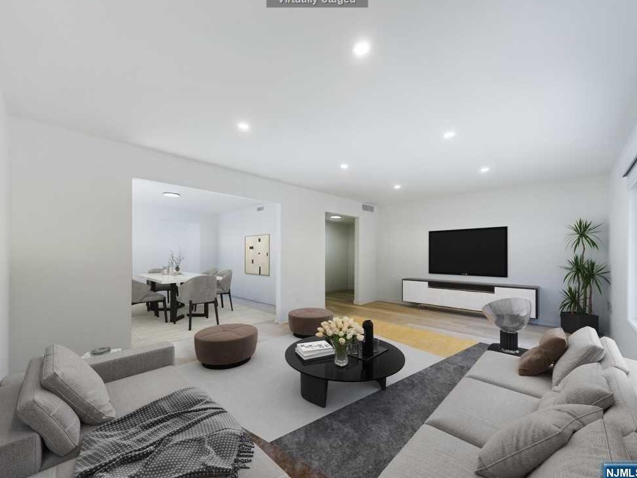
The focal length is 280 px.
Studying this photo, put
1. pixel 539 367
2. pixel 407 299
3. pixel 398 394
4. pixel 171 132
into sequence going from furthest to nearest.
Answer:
pixel 407 299
pixel 171 132
pixel 398 394
pixel 539 367

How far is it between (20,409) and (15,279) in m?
2.26

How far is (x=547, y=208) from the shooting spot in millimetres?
5331

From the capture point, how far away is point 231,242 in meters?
8.59

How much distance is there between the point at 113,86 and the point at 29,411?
225cm

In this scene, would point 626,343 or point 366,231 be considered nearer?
point 626,343

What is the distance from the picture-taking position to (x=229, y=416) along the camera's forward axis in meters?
1.58

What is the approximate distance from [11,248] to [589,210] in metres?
7.99

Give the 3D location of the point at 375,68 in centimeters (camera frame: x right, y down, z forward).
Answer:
(41, -122, 204)

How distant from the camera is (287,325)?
5119mm

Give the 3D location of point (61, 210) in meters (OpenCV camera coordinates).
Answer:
(-2.77, -0.31, 3.05)

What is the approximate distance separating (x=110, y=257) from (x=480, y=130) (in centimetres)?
441

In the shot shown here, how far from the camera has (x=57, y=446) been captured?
1.32 m

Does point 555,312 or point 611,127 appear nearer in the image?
point 611,127

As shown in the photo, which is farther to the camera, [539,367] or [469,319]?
[469,319]

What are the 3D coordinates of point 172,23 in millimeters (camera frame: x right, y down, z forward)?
(-847, -1248, 1638)

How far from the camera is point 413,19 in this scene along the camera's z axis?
1.61 metres

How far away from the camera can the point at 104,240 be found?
3.29 m

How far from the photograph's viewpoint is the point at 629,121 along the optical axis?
2.86 meters

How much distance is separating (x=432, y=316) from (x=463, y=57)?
5008mm

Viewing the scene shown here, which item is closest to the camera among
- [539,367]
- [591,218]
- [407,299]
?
[539,367]

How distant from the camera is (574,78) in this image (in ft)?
7.08

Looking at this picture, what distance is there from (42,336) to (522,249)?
7.38 meters
